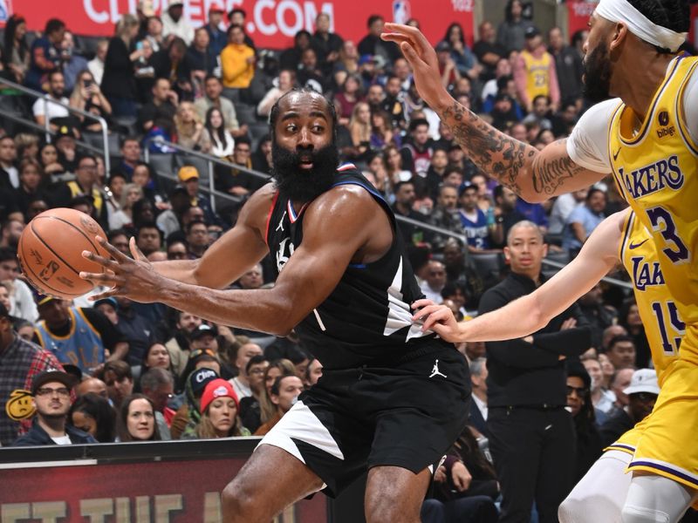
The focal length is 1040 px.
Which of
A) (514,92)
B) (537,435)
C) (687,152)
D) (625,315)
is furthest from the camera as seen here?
(514,92)

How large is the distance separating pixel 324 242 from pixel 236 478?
100 centimetres

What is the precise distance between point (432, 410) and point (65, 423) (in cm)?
307

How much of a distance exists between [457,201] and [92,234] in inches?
324

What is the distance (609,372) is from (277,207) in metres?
5.43

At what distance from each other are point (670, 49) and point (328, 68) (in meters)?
11.2

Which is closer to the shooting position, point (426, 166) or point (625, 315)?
point (625, 315)

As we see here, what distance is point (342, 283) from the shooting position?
166 inches

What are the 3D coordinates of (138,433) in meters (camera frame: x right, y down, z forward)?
(-1.33, 1.09, 6.57)

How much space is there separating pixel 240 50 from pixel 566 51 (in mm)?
5578

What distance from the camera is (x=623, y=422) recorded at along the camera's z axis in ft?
24.2

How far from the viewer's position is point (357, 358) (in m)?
4.30

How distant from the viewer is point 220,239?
4.84m

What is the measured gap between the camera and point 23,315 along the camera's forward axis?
27.2 feet

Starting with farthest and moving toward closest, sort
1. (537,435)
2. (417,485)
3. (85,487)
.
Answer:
(537,435), (85,487), (417,485)

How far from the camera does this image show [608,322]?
10828mm

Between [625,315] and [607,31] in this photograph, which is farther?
[625,315]

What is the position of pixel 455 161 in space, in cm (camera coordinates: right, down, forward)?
(135, -127, 1322)

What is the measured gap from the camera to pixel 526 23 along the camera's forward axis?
16.8 m

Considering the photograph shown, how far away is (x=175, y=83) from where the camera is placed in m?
12.6

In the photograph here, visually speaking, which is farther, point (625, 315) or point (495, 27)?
point (495, 27)

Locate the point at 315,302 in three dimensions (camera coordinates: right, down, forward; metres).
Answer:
(-0.13, 0.16, 3.94)

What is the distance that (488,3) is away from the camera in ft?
57.0
